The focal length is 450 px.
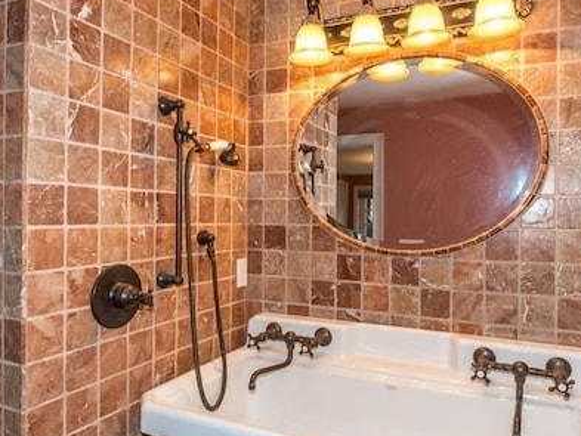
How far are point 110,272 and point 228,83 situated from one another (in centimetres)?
90

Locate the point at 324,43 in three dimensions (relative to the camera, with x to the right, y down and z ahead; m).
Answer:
(0.13, -0.63, 1.67)

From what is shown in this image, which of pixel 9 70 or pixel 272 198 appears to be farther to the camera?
pixel 272 198

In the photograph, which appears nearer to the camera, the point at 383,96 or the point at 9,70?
the point at 9,70

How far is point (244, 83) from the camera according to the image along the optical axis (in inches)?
74.3

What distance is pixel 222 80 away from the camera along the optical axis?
1.75m

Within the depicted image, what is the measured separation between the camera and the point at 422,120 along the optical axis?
160 centimetres

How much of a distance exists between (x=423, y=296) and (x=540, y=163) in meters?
0.58

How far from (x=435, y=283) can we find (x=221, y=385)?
83 cm

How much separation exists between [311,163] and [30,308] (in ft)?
3.60

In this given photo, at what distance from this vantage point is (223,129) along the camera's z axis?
175 cm

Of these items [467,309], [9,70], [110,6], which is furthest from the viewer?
[467,309]

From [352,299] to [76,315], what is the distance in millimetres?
958

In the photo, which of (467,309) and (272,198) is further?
(272,198)

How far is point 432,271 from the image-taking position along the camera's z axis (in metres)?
1.57

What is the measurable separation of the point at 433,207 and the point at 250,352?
872 millimetres

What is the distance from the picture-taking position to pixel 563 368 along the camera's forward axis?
1.28 m

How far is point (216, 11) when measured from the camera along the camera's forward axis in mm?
1724

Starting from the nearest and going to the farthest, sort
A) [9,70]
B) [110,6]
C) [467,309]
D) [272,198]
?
[9,70], [110,6], [467,309], [272,198]

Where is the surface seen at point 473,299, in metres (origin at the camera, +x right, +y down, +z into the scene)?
(0.63, 0.28, 1.51)

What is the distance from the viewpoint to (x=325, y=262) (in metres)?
1.74

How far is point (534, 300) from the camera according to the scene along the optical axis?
1.43 m

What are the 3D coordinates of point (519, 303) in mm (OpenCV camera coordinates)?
(759, 285, 1449)
